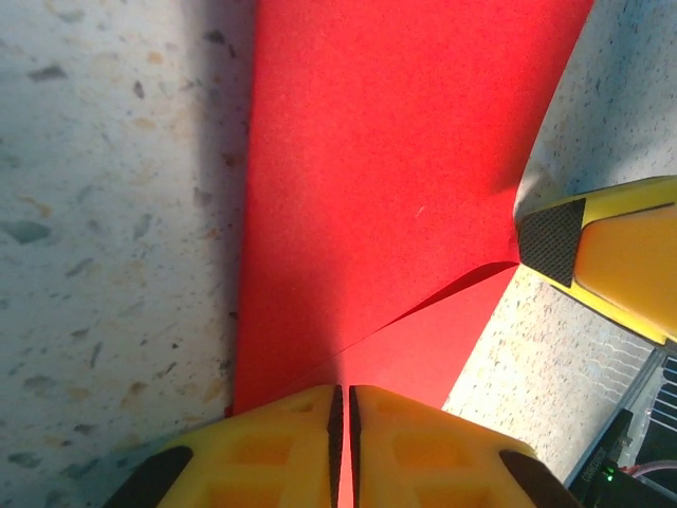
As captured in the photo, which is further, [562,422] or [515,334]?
[562,422]

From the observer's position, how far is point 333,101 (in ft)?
0.229

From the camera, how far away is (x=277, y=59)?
61 mm

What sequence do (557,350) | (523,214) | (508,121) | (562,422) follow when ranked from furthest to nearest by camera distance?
1. (562,422)
2. (557,350)
3. (523,214)
4. (508,121)

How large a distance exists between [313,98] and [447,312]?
72 millimetres

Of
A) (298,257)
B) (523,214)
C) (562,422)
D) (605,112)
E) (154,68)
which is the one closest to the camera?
(154,68)

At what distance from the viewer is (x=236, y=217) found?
65 millimetres

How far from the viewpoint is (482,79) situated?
0.095m

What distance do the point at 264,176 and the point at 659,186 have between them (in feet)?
0.428

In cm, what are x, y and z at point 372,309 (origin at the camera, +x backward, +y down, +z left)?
(-9.3, 1.3, -0.8)

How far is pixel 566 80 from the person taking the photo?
5.10 inches

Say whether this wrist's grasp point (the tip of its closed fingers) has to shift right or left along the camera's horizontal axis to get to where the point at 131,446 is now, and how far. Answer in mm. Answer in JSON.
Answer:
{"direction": "left", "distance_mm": 33}

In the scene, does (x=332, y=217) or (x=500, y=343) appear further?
(x=500, y=343)

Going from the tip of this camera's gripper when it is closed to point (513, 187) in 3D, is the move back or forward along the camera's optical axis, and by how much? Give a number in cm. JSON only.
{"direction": "forward", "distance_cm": 2.8}

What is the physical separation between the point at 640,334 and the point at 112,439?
0.515ft

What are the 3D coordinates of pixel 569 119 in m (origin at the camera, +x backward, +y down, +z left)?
(-0.139, -0.046, -0.079)

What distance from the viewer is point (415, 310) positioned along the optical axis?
0.340 feet

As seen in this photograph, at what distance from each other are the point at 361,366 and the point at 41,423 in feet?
0.202

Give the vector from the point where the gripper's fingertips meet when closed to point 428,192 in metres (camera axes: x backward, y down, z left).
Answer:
(-0.001, -0.048, -0.019)

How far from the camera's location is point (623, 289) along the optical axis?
90 mm

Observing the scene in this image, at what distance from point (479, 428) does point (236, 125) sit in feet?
0.206

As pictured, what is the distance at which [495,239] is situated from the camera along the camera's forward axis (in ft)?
0.401

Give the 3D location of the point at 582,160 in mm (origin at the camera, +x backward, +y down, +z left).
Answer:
(-157, -36, -94)

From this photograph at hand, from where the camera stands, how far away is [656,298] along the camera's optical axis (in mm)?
86

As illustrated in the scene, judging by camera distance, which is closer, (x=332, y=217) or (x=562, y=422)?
(x=332, y=217)

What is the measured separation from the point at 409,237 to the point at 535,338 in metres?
0.116

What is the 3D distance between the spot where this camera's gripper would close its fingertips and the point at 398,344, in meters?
0.020
